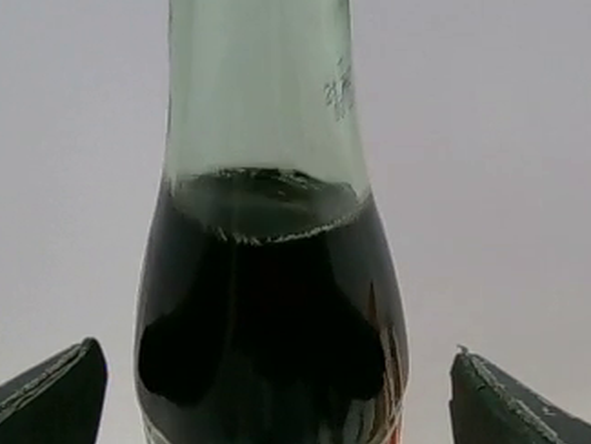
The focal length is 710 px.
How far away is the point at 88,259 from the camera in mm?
433

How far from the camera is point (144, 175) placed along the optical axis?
39.8 cm

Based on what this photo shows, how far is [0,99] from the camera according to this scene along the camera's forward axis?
364mm

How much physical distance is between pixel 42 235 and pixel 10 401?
1.081 ft

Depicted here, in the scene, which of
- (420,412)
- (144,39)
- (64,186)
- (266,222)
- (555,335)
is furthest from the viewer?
(420,412)

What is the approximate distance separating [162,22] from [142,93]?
0.129 ft

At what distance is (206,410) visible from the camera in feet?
0.45

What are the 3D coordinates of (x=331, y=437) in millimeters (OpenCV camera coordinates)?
(7, 44, 142)

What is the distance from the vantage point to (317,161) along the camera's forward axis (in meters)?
0.12

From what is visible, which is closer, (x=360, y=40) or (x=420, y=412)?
(x=360, y=40)

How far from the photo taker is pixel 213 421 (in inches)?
5.43

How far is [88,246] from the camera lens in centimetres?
42.7

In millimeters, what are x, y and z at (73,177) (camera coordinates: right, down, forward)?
(-122, -24, 395)

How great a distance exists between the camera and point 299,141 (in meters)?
0.12

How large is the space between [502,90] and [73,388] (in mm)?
307

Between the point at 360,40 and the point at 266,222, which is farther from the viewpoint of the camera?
the point at 360,40

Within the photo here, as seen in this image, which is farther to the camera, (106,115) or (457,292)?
(457,292)

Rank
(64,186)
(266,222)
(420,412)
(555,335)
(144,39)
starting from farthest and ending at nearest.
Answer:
(420,412) > (555,335) > (64,186) > (144,39) > (266,222)

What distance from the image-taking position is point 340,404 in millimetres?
140

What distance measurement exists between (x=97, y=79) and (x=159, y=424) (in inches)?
9.87

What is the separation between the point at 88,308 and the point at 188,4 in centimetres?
38.2

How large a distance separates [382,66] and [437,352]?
0.762ft

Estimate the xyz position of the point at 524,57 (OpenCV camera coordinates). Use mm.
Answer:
(117, -83, 367)
